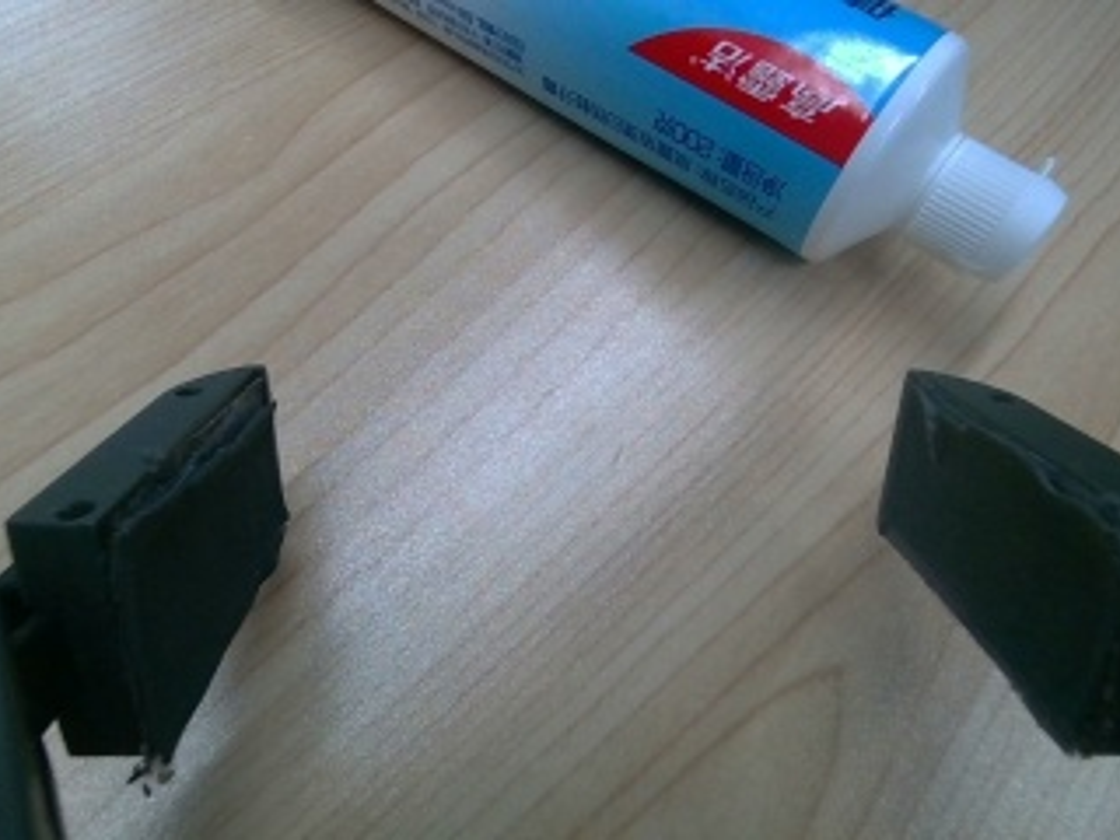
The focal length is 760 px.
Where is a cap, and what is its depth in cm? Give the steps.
Location: (992, 204)
Opposite edges: (933, 183), (1041, 241)
Apparent span = sqrt((1041 - 933)^2 + (241 - 183)^2) = 123 px
True span ≈ 1.7 cm
Depth = focal length * true span / apparent span = 760 * 1.7 / 123 = 10.5 cm
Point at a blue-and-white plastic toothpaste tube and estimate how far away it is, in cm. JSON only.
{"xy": [785, 99], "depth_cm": 10.9}
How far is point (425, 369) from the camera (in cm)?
12.0
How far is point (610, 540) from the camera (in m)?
0.11
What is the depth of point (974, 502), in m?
0.08
